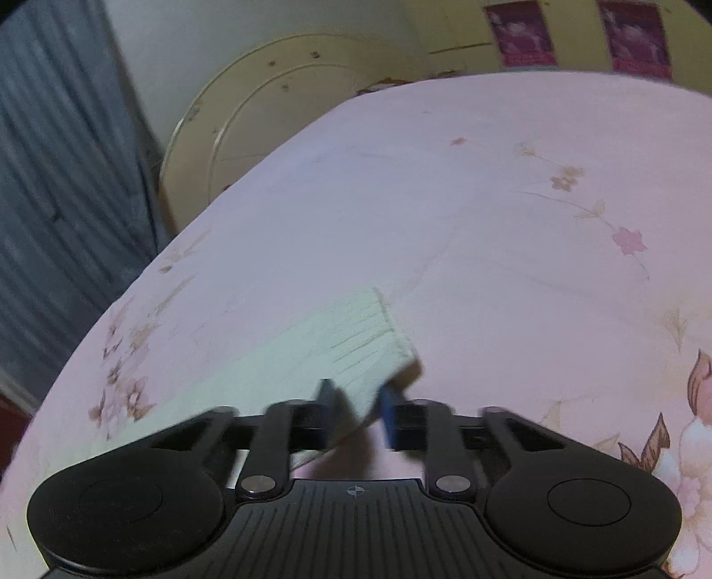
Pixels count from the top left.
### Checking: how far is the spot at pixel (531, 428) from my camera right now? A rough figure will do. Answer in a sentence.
The camera sees the spot at pixel (531, 428) at a depth of 0.07 m.

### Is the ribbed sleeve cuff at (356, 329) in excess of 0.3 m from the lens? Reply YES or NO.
NO.

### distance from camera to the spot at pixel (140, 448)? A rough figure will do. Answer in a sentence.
The spot at pixel (140, 448) appears at a camera distance of 0.06 m.

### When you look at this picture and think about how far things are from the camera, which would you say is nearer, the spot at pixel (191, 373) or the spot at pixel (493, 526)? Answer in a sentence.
Comparing how far the spot at pixel (191, 373) and the spot at pixel (493, 526) are from the camera, the nearer is the spot at pixel (493, 526).

